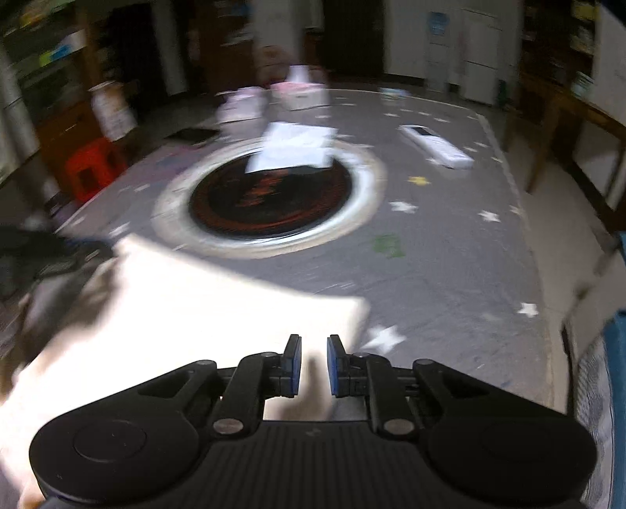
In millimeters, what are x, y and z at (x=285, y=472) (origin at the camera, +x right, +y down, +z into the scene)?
(-5, 35, 41)

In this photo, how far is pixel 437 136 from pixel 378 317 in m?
0.395

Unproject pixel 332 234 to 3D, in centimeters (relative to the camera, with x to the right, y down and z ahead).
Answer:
(2.0, -3.8, 29.9)

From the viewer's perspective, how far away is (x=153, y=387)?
68mm

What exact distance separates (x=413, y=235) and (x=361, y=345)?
0.460 ft

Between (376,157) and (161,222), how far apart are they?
0.324 metres

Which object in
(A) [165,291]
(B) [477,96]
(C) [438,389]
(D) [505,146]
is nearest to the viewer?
(C) [438,389]

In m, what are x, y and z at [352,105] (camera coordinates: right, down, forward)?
(0.096, -0.404, 0.626)

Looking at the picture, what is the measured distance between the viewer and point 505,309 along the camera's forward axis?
219mm

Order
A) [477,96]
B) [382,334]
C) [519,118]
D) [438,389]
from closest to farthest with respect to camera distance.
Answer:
[438,389], [382,334], [519,118], [477,96]

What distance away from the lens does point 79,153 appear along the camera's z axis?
131.9cm

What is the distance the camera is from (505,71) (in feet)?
8.880

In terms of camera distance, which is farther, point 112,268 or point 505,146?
point 505,146

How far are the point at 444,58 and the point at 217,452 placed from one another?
4756 millimetres

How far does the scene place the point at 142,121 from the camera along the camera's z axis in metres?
3.314

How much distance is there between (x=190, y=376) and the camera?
0.255 feet

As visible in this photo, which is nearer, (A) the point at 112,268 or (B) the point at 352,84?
(A) the point at 112,268

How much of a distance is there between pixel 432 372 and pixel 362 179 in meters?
0.331

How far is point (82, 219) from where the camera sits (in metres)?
0.375

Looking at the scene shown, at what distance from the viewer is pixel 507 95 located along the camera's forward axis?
9.541 ft

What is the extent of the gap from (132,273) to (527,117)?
4402mm

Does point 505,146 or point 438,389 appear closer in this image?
point 438,389

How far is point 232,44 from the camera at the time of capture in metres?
2.797
